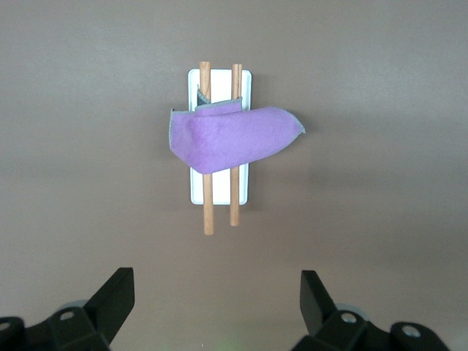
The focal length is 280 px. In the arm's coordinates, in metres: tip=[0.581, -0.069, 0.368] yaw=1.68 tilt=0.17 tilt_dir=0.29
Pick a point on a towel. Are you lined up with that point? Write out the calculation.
Towel: at (230, 140)
Going straight down, the gripper lands at: (224, 162)
Error right in the image ~ 0.011 m
Error up in the image ~ 0.057 m
Image right, in the arm's axes = (cos(yaw), sin(yaw)) = (cos(1.68), sin(1.68)) = (-0.109, 0.994)
Image up, in the arm's axes = (-sin(yaw), cos(yaw)) = (-0.994, -0.109)
Move = error right * image right + error up * image up = 0.011 * (-0.109, 0.994) + 0.057 * (-0.994, -0.109) = (-0.058, 0.005) m
Target = tip + move = (0.581, -0.069) + (-0.058, 0.005) = (0.523, -0.064) m
Distance to move = sqrt((-0.058)**2 + 0.005**2) = 0.058 m
Lined up (within 0.02 m)? 0.058 >= 0.02, so no
